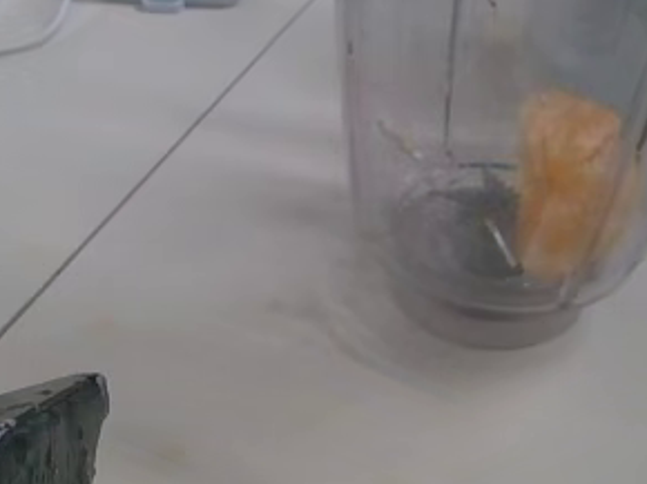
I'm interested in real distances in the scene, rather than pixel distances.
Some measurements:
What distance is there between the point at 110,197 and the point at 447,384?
Approx. 15.9 cm
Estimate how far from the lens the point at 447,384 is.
Approx. 28.3 cm
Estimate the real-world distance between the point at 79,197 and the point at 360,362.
Approx. 14.1 cm
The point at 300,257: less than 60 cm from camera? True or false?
True
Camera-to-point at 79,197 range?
Approx. 35.7 cm
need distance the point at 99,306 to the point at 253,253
Approx. 6.1 cm
